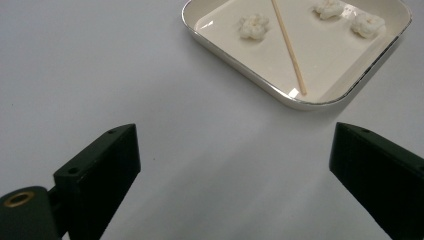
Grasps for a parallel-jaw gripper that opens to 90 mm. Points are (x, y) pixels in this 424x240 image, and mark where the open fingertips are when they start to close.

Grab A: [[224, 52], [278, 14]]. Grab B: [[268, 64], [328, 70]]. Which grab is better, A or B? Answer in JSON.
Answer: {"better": "A", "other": "misses"}

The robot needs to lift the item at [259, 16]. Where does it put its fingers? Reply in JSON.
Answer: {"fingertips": [[226, 30], [279, 35]]}

